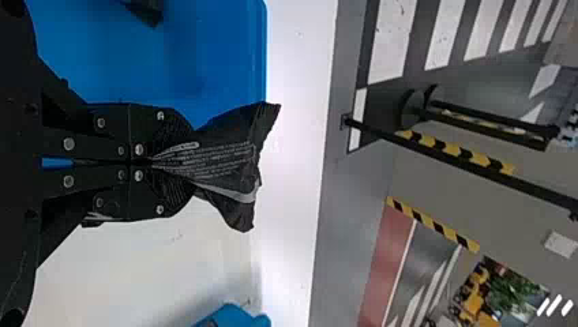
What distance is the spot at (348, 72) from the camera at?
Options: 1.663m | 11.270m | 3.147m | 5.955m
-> 1.663m
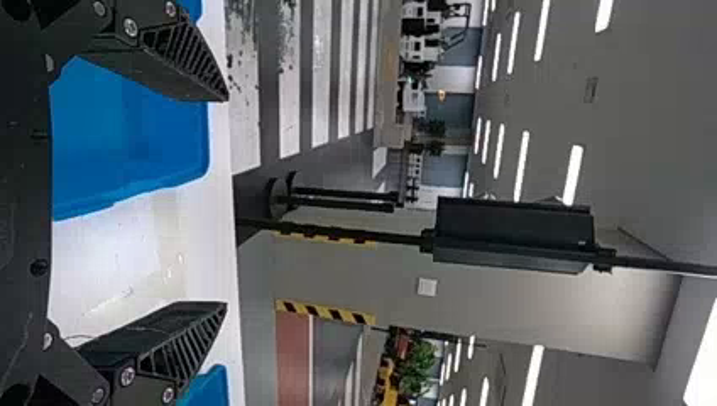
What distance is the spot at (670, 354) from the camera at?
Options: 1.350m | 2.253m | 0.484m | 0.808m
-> 2.253m
